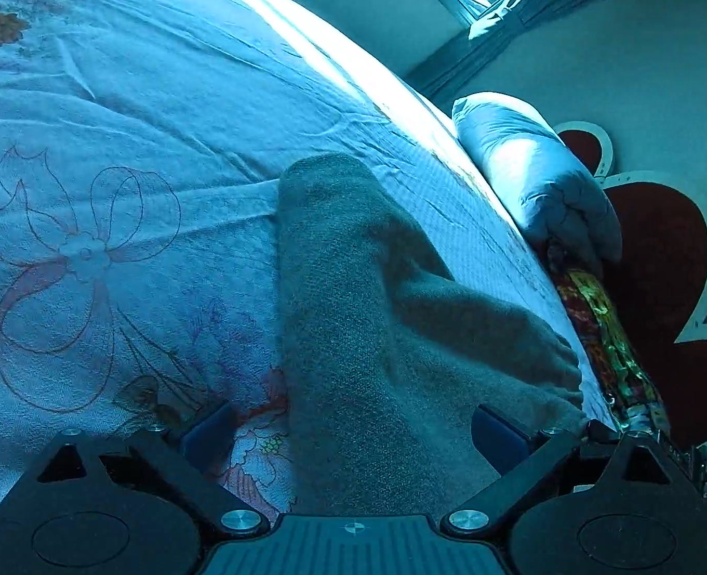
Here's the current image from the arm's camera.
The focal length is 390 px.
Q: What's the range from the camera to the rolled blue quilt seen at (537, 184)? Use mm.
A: 859 millimetres.
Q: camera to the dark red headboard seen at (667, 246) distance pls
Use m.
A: 1.016 metres.
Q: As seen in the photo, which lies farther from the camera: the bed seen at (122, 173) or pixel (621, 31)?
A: Pixel (621, 31).
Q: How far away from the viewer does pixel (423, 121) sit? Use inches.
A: 33.5 inches.
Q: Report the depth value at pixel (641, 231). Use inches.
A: 43.7 inches.
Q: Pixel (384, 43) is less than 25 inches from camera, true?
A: No.
